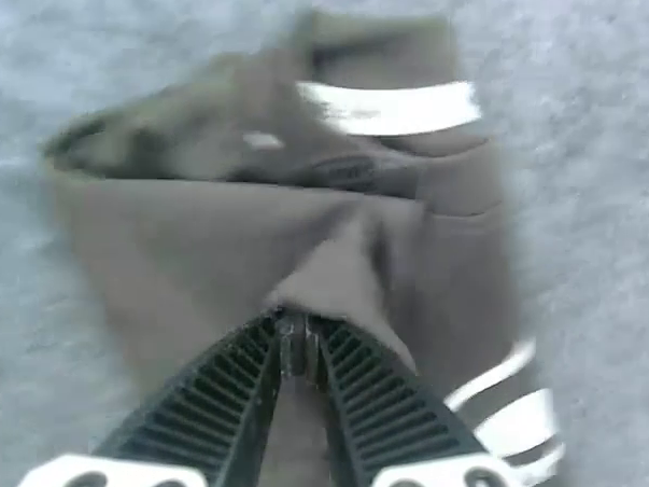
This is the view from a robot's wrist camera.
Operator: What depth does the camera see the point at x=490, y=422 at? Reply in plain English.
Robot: About 14.7cm.
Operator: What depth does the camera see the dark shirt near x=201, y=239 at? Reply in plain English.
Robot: About 13.0cm.
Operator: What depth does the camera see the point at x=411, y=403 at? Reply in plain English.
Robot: About 9.4cm.
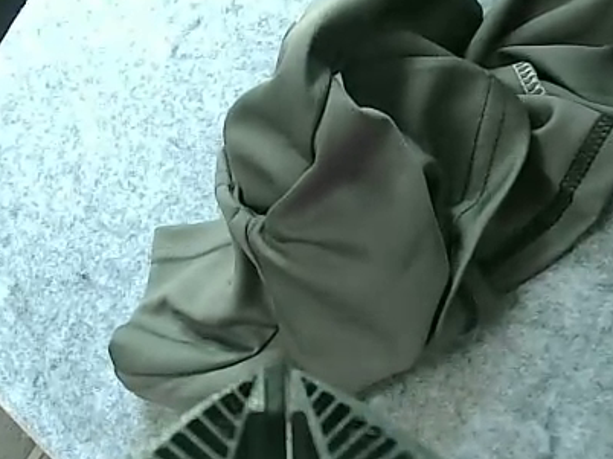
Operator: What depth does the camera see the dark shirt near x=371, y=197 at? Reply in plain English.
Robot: About 22.0cm.
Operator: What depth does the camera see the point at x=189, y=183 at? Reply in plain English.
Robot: About 34.6cm.
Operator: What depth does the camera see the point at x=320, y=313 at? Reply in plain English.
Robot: About 24.5cm.
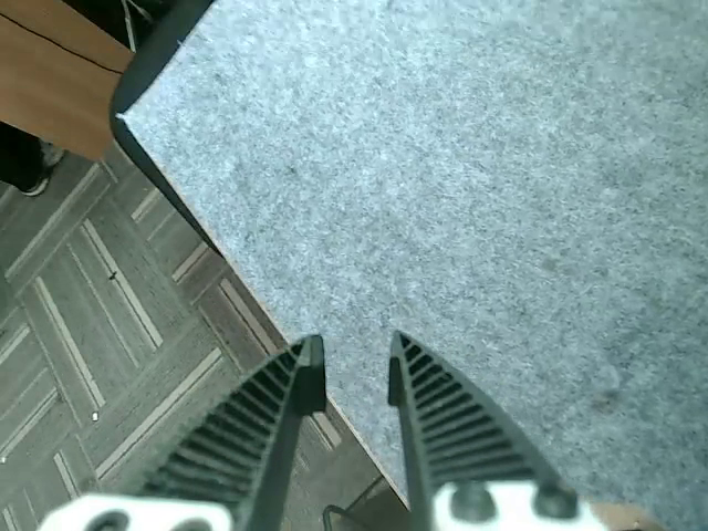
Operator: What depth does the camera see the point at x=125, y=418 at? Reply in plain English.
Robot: About 122.5cm.
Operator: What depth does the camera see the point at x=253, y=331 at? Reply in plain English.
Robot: About 113.6cm.
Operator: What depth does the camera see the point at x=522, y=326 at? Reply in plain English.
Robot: About 27.5cm.
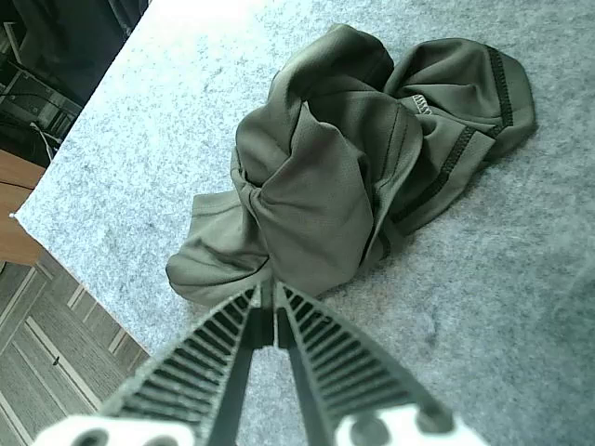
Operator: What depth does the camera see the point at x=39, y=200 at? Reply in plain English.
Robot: About 42.0cm.
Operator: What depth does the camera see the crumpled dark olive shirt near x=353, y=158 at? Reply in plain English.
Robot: About 22.2cm.
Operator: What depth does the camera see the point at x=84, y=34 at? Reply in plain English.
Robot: About 69.0cm.
